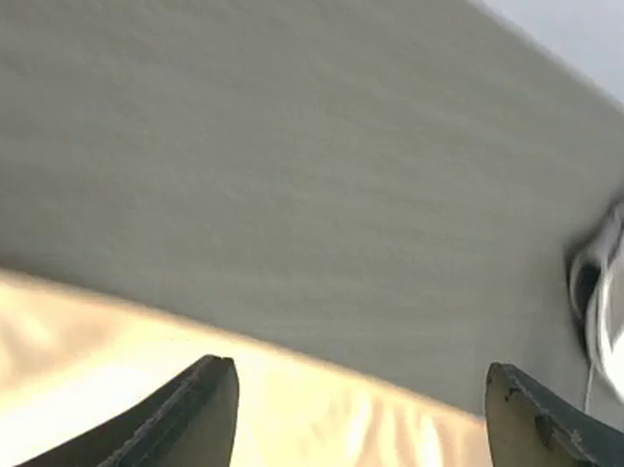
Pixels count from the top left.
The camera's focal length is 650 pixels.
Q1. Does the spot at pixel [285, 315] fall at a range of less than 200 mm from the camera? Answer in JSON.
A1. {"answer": false}

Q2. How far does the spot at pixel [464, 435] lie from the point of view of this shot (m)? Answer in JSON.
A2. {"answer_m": 0.407}

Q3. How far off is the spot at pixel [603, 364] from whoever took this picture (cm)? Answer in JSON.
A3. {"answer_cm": 52.4}

